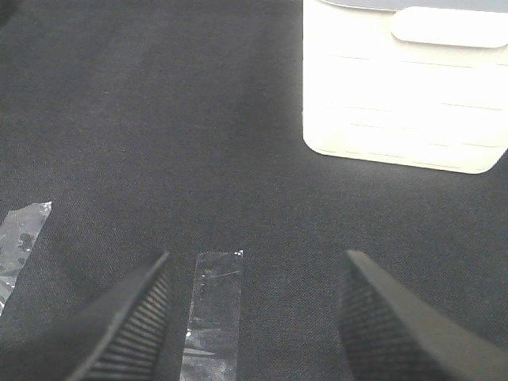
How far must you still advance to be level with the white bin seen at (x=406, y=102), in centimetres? 27.3 cm
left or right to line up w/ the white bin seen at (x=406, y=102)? right
